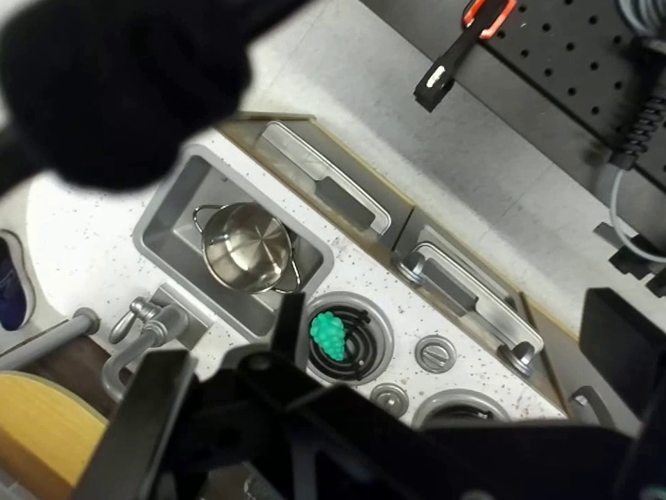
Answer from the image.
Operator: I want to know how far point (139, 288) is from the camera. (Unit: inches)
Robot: ~29.9 in
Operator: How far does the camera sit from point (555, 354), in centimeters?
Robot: ~84.8 cm
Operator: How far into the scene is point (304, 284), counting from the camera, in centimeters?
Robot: ~69.9 cm
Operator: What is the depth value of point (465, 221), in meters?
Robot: ~1.169 m
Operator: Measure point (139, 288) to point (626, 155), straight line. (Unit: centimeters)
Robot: ~64.6 cm
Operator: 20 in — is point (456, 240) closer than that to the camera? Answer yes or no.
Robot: No
